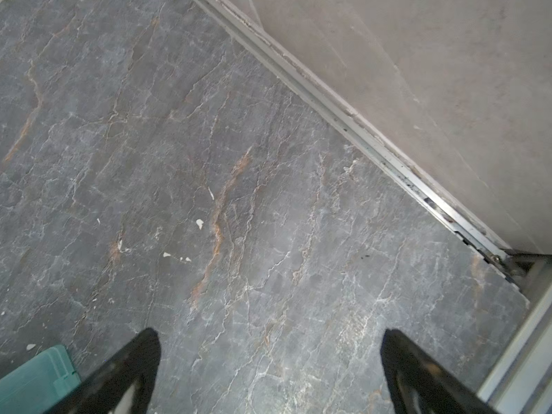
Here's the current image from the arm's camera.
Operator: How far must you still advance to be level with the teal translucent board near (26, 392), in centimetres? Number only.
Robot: 6.7
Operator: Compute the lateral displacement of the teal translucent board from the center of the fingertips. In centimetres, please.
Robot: left: 25.2
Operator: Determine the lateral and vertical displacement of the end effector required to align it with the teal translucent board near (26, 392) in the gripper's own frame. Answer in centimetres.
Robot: left: 25.2, down: 17.5
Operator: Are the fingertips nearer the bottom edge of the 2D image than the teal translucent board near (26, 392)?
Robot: no
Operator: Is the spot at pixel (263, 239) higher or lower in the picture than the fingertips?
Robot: higher
